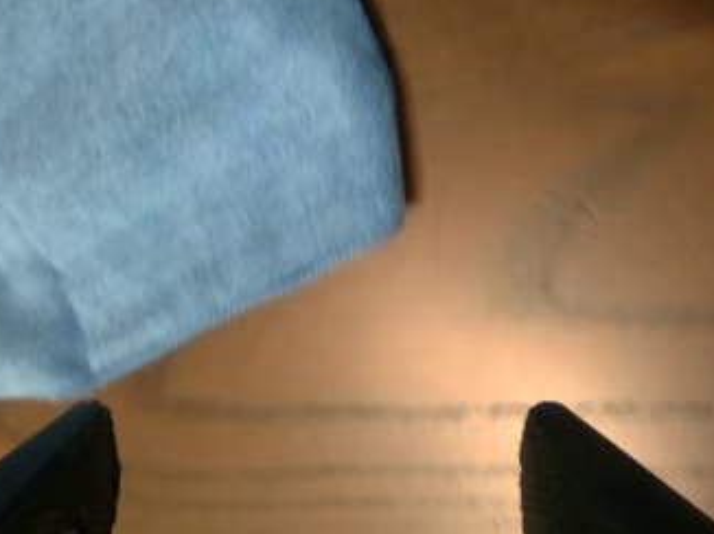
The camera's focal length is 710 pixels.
**Question:** How far should the fingers shift up or down, in the wrist frame, to be in line with the blue cloth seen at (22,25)? Tell me briefly.
**Answer:** Should be 2.5 centimeters up.

**Question:** how far do I still have to push forward to be even with the blue cloth
Tell me briefly.
**Answer:** Estimated 16.7 centimeters.

**Question:** Give the lateral move that would center the gripper on the blue cloth. Tell me briefly.
**Answer:** 9.7 centimeters to the left, roughly.

